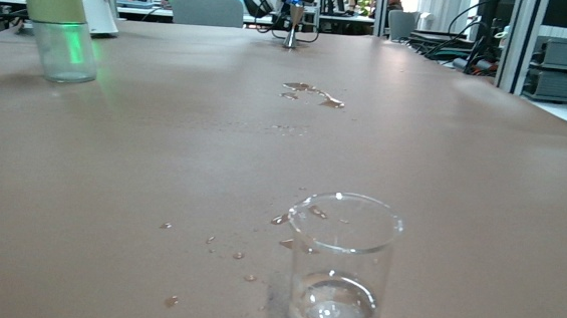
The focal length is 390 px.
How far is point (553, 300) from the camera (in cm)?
23.0
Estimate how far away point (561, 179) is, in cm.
40.2
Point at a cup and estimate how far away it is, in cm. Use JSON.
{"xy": [359, 258], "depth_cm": 19.6}
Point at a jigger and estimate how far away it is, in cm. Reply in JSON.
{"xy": [288, 44], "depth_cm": 117.2}
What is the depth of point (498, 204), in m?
0.34
